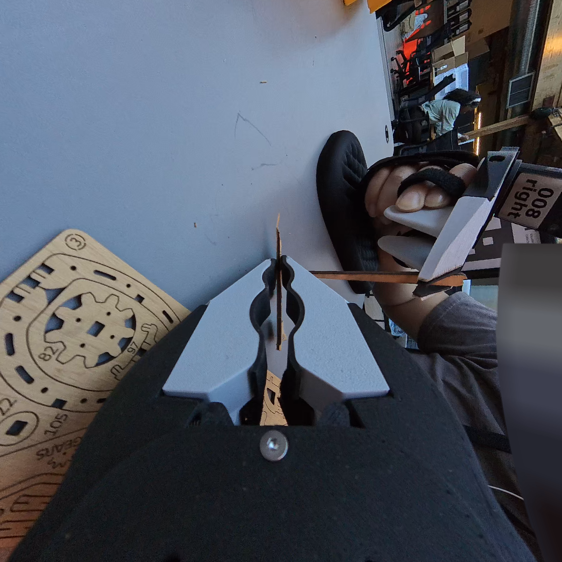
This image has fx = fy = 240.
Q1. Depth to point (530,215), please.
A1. About 19.7 cm from the camera.

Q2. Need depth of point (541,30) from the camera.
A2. The camera is 405.6 cm from point (541,30).

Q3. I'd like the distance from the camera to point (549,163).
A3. About 464.3 cm.

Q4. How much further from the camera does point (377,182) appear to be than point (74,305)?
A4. Just about 14.1 cm.

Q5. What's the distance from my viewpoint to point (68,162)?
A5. Somewhere near 7.2 cm.

